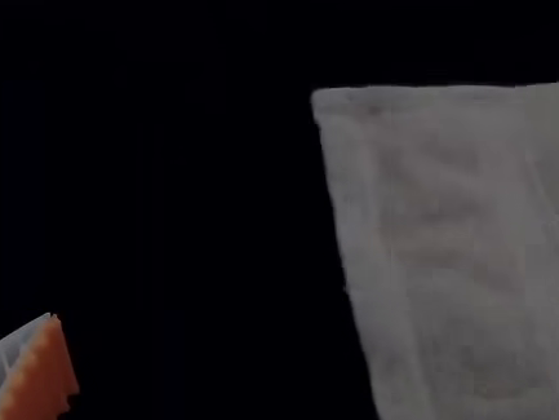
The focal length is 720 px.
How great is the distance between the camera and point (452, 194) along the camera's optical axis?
27.4 cm

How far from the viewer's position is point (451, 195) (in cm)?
27.4

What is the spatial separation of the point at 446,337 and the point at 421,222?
0.049 m

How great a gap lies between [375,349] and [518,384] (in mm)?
51

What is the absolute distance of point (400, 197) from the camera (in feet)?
0.898

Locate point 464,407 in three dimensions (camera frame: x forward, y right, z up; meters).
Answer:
(0.222, 0.060, -0.065)

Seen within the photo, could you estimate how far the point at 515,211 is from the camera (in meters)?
0.269

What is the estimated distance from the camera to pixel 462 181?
278 millimetres

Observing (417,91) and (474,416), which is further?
(417,91)

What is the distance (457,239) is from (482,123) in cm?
6.3

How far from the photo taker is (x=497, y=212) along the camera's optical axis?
10.57 inches

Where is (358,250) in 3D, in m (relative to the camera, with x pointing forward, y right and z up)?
(0.260, 0.029, -0.015)

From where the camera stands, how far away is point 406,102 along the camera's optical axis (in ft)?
0.998

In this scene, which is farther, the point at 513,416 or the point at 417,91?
the point at 417,91

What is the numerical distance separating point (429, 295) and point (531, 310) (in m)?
0.038

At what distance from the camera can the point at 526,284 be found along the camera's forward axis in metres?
0.249

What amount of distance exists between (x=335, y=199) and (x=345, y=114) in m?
0.045

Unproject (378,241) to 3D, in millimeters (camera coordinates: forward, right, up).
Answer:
(262, 37, -11)

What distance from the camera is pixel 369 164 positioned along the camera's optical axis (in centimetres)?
28.3
